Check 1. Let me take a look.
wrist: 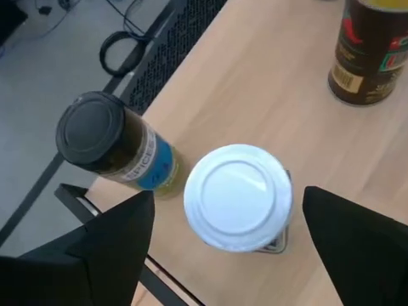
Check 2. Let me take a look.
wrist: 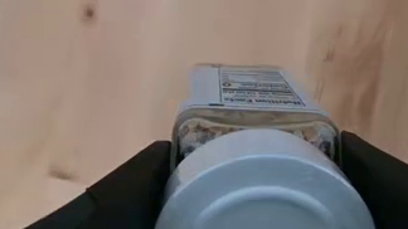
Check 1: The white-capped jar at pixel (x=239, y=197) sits 0.112m from the camera.
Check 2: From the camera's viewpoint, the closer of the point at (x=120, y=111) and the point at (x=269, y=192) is the point at (x=269, y=192).
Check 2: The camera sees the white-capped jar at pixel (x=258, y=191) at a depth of 0.072m.
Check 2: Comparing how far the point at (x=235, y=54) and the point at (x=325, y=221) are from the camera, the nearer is the point at (x=325, y=221).
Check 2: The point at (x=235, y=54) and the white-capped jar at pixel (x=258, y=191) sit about 0.171m from each other.
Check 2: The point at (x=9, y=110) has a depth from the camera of 0.239m.
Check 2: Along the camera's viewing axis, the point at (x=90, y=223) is 0.064m out.
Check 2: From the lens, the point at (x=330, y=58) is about 0.237m away.
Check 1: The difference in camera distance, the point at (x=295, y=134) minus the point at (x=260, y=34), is -0.040m.
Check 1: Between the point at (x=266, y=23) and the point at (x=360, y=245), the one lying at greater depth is the point at (x=266, y=23).
